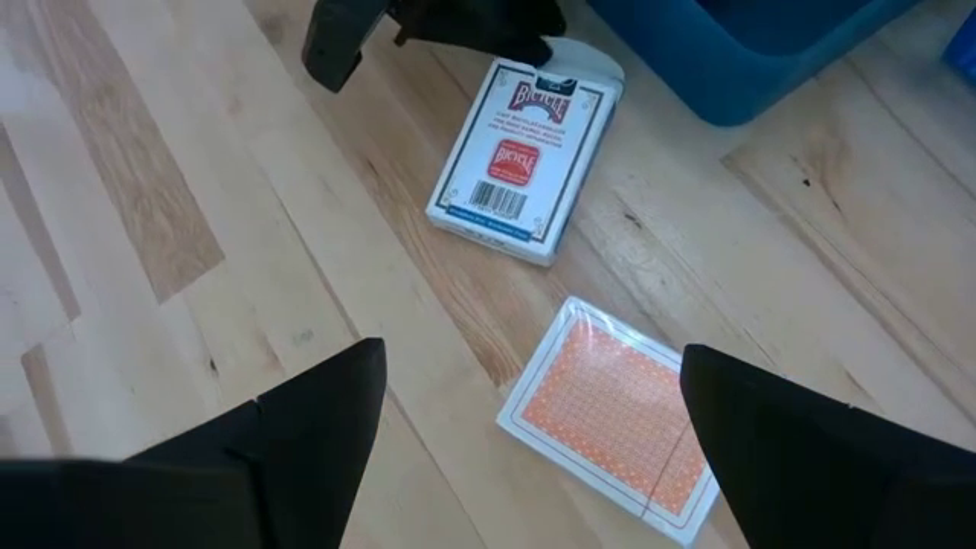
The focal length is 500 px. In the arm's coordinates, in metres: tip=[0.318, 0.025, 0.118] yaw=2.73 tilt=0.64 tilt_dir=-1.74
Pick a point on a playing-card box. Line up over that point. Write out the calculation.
Playing-card box: pixel (595, 409)
Spot straight below the gripper: (558, 385)
Error right in the image ≈ 0.015 m
Error up in the image ≈ -0.010 m
Image right, in the arm's axes = (cos(yaw), sin(yaw)) = (cos(2.73), sin(2.73)) = (-0.916, 0.400)
Image up, in the arm's axes = (-sin(yaw), cos(yaw)) = (-0.400, -0.916)
Move = error right * image right + error up * image up = 0.015 * (-0.916, 0.400) + (-0.010) * (-0.400, -0.916) = (-0.010, 0.015) m
New position = tip + move = (0.318, 0.025) + (-0.010, 0.015) = (0.308, 0.040) m
Length of the move = sqrt((-0.010)^2 + 0.015^2) = 0.018 m
Lined up before the move (within 0.02 m)? 0.018 < 0.02, so yes
